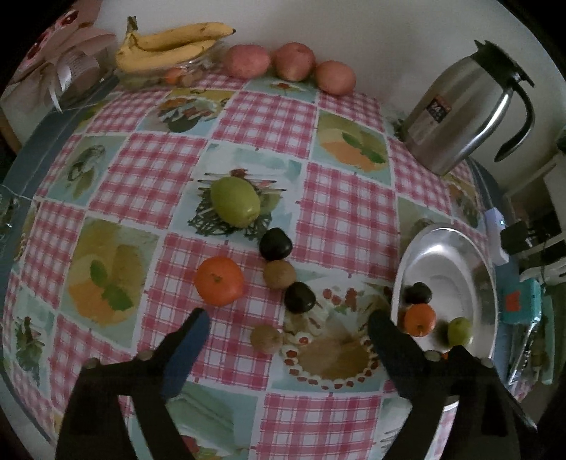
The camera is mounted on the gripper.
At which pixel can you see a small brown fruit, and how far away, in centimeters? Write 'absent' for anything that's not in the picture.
(x=266, y=339), 15.6 centimeters
